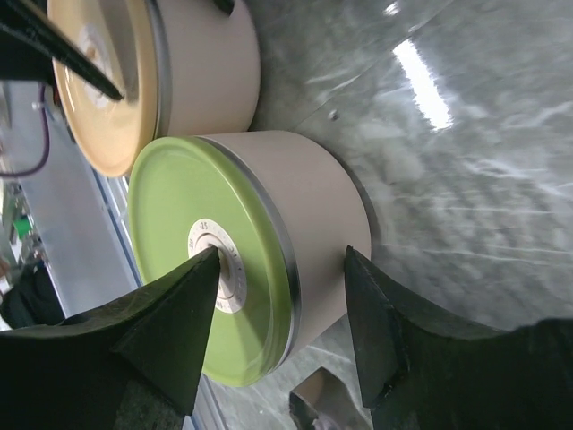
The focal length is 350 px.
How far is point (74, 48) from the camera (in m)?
0.137
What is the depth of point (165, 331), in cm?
8.8
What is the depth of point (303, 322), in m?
0.138
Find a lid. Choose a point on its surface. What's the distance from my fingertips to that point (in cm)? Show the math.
Where the fingertips would meet: at (280, 256), depth: about 14.9 cm
Lid: at (193, 202), depth: about 14.9 cm
Ahead = object depth - fingertip depth = 14.9 - 14.9 = 0.0 cm
Right of the fingertips: about -3.7 cm
Down from the fingertips: about -2.3 cm
Distance = sqrt(ahead^2 + right^2 + down^2) = sqrt(0.0^2 + (-3.7)^2 + (-2.3)^2) = 4.4 cm
